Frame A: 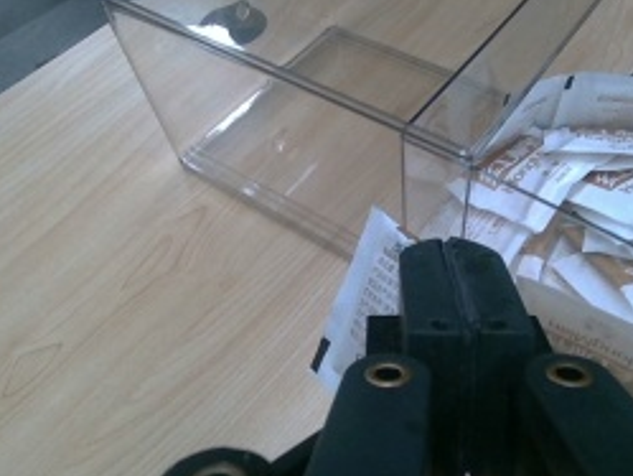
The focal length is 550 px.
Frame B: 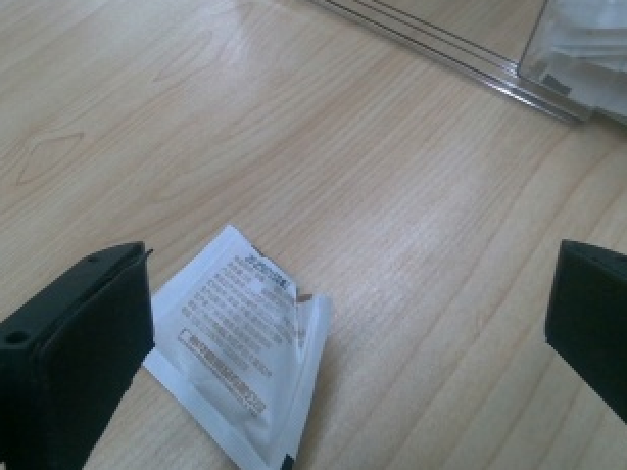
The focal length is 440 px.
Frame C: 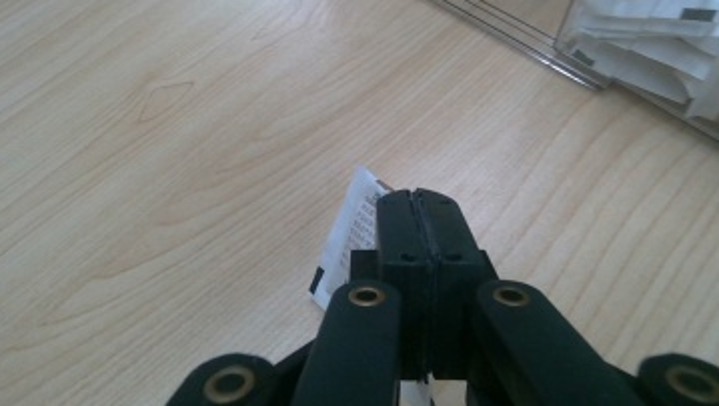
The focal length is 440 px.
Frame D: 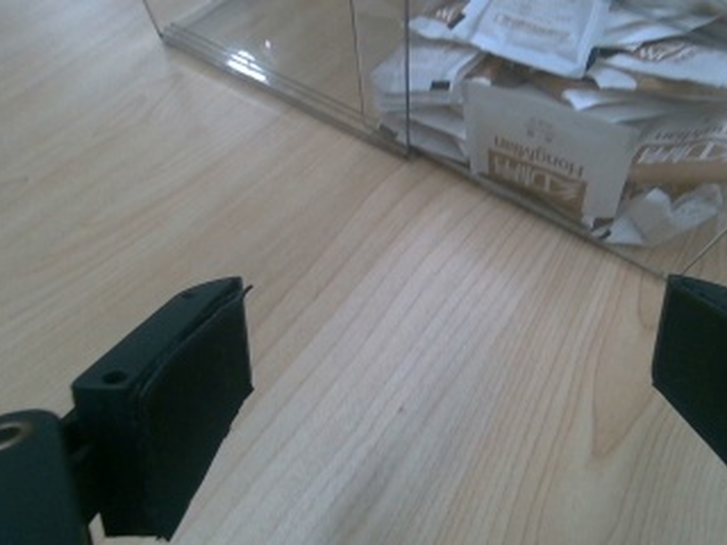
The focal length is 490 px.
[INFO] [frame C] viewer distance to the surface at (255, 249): 0.17 m
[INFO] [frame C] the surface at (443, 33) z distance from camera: 0.21 m
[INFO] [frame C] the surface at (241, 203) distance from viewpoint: 0.18 m
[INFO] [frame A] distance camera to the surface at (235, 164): 0.29 m
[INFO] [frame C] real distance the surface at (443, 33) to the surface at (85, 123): 0.18 m
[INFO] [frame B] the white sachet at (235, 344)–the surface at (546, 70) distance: 0.14 m
